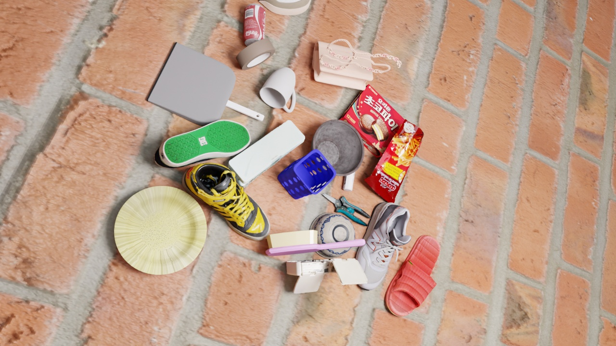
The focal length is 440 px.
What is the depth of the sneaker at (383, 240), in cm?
111.0
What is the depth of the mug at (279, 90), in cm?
111.1
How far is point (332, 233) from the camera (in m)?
1.063
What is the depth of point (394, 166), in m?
1.161
